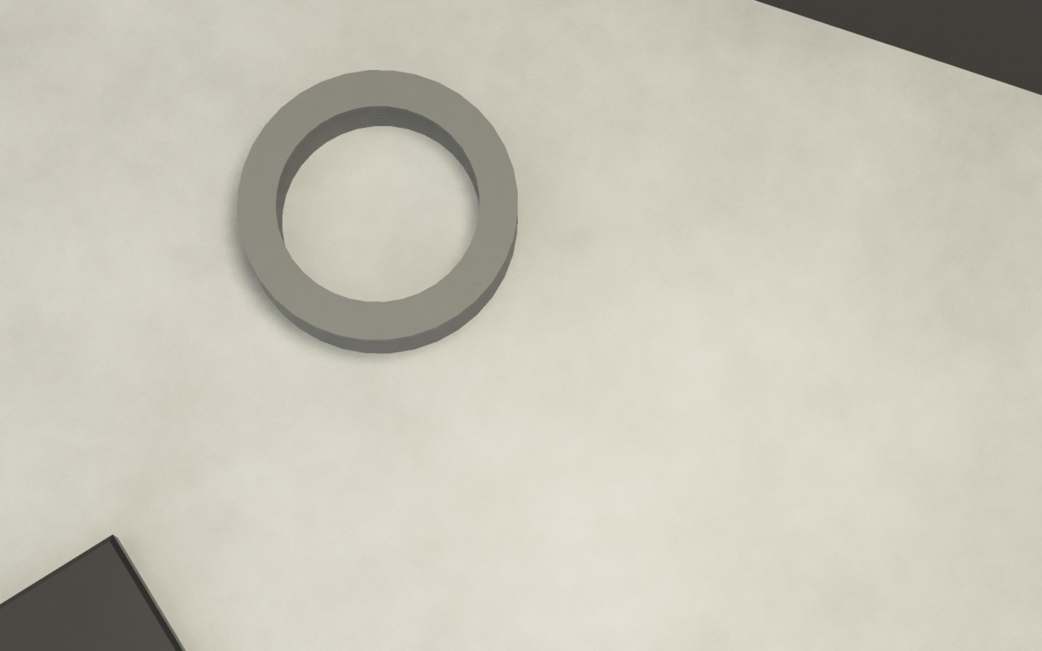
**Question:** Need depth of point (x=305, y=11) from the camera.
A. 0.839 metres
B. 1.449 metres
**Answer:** A.

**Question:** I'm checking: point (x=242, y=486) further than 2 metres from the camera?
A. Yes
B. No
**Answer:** B.

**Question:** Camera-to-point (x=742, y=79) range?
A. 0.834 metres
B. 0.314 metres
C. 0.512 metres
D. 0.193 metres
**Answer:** A.

